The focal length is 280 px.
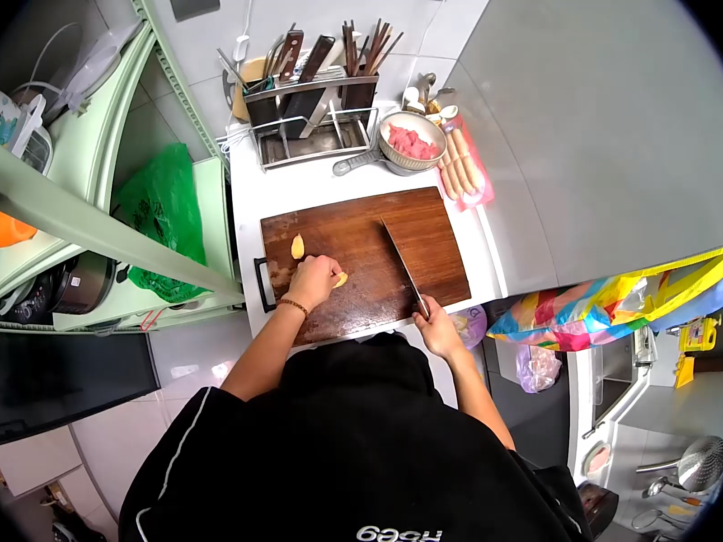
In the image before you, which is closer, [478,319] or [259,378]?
[259,378]

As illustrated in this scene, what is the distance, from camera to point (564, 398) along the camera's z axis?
0.746m

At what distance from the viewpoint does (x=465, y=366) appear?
429 millimetres

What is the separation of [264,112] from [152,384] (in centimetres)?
155.7

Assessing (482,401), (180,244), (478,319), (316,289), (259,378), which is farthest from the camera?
(478,319)

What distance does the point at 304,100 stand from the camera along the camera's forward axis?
0.504 meters

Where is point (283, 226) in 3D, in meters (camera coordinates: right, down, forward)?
(-0.176, -0.099, 0.605)

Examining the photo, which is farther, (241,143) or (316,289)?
(241,143)

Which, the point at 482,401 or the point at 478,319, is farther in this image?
the point at 478,319

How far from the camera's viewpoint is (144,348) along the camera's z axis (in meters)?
1.175

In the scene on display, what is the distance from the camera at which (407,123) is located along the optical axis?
624 mm

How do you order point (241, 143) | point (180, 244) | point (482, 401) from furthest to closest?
point (241, 143) → point (180, 244) → point (482, 401)

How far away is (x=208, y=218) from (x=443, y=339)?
0.617 meters

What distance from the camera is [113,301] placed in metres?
0.576

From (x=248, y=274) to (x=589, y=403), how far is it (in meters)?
1.173

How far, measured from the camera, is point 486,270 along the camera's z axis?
0.677 metres

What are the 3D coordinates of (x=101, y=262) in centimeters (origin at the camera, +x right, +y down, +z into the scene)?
(-65.9, -2.3, 47.7)

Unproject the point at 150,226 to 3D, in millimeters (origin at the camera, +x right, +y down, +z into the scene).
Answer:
(-537, -115, 556)

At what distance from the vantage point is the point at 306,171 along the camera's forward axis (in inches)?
26.13

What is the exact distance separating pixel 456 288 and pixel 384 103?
540 millimetres

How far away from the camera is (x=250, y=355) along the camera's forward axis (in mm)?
376

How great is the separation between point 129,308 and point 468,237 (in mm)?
1001

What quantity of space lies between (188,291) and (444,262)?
0.602m
